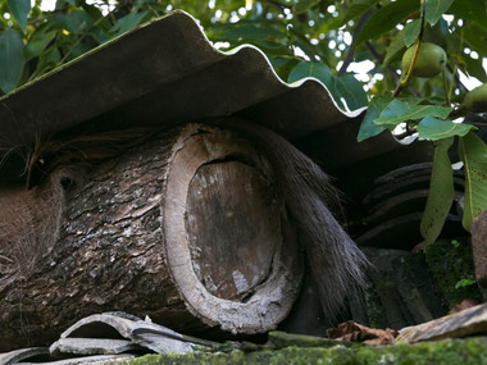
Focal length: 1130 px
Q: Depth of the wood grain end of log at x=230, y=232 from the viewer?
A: Around 1.4 m.
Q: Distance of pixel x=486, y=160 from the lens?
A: The depth is 1.3 m.
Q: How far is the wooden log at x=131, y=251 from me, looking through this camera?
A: The camera is 1.3 m from the wooden log at x=131, y=251.
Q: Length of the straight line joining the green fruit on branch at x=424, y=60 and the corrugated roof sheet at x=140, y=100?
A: It's about 0.3 m.
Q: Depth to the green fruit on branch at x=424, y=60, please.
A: It's roughly 1.4 m from the lens.
